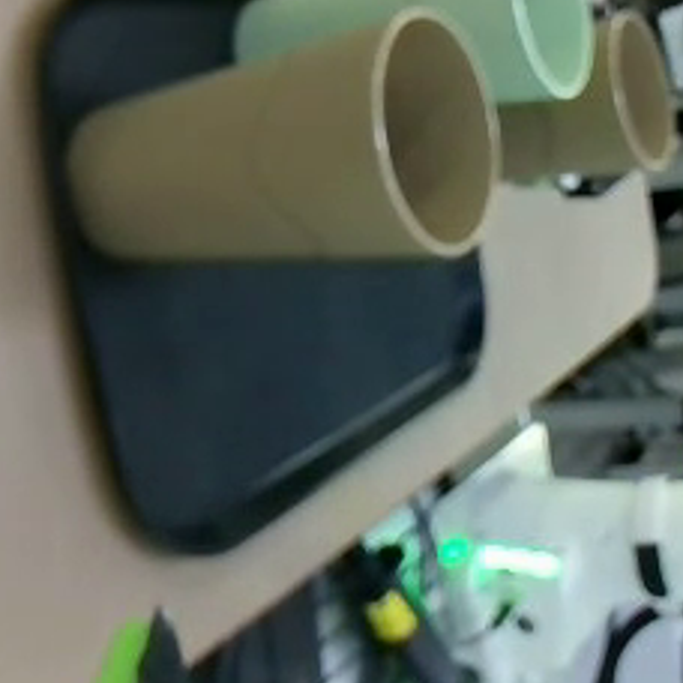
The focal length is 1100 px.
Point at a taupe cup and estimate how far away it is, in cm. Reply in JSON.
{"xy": [345, 145], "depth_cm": 35.0}
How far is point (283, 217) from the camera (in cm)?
38.0
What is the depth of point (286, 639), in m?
0.73
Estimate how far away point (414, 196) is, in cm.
41.6
